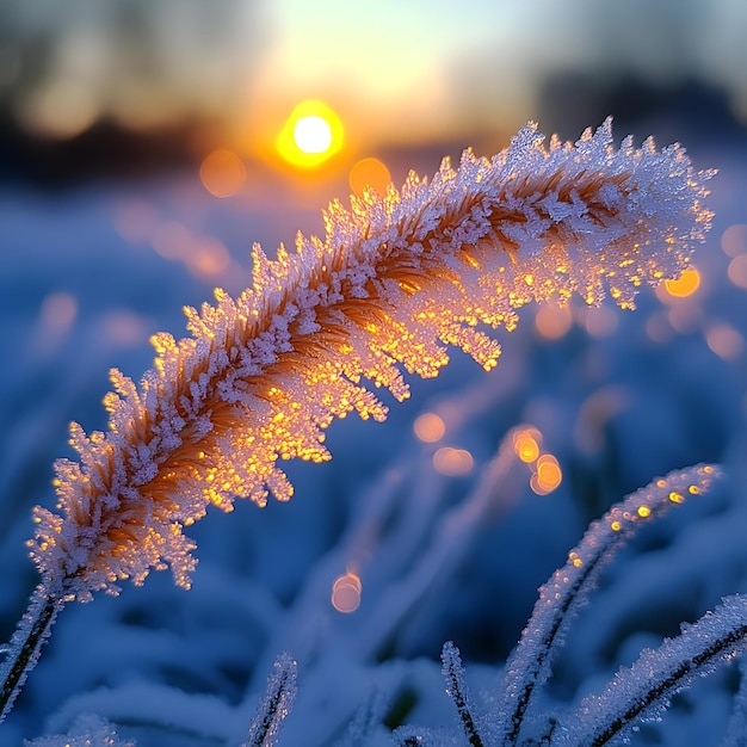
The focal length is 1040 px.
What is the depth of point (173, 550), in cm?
11.8
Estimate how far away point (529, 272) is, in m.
0.116
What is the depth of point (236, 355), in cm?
11.1
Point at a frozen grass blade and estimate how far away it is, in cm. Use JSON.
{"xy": [581, 586], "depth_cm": 14.3}
